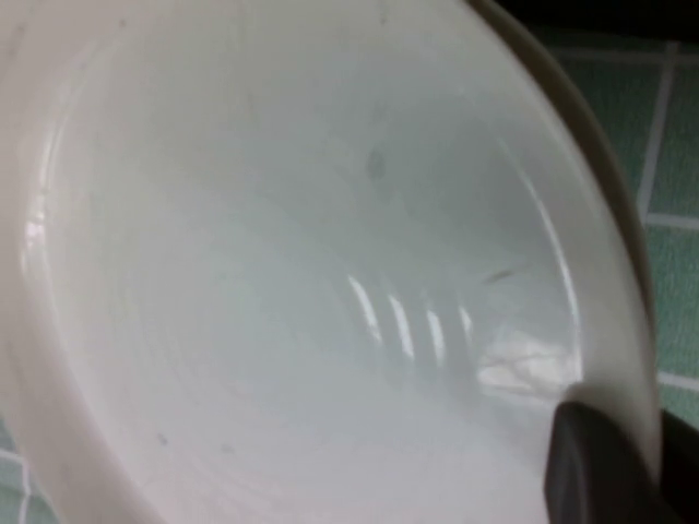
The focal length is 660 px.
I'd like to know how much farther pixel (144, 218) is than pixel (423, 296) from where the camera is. Roughly 3.6 cm farther from the camera.
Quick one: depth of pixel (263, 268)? Approximately 17.1 cm.
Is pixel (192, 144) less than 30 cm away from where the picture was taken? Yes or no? Yes
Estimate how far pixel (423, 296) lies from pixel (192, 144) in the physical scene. 7.1 cm or so.
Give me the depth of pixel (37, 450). Pixel (37, 450) sits about 22.4 cm away.
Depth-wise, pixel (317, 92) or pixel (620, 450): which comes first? Pixel (620, 450) is nearer the lens.
